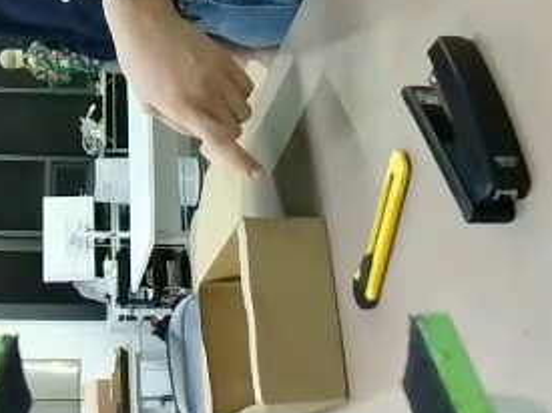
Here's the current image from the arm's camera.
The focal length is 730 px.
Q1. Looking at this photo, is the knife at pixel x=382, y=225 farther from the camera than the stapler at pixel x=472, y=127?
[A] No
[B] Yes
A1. [B]

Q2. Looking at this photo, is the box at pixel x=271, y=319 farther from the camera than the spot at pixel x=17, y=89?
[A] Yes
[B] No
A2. [B]

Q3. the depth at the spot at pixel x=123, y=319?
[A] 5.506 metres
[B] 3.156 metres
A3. [A]

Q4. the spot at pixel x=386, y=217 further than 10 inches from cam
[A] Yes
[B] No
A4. [A]

